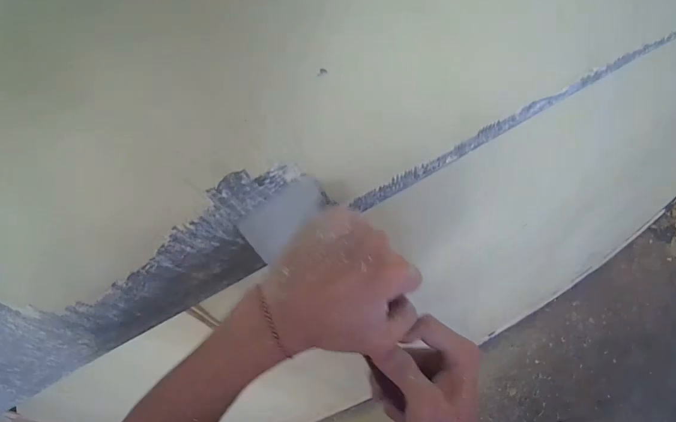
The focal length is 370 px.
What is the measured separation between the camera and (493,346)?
1.268 m

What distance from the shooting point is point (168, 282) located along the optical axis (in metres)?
0.281

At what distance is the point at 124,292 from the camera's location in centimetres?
27.1

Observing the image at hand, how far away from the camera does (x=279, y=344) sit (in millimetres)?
221

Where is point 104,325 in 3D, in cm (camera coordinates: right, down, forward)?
(-22.7, 10.9, 29.6)

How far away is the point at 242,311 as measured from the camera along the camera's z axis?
22.6 cm

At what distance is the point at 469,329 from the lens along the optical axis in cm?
113.9

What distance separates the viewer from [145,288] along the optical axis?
27.8 cm

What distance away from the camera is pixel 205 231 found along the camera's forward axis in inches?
10.12

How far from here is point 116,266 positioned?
251 millimetres

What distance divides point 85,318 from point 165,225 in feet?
0.491

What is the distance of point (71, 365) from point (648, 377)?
66.68 inches

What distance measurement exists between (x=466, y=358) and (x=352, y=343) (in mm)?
89

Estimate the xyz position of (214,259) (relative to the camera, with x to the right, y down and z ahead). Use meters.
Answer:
(-0.098, 0.038, 0.283)

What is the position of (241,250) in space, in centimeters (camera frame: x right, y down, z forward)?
(-7.7, 3.1, 28.8)

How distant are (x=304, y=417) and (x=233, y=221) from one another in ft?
4.212
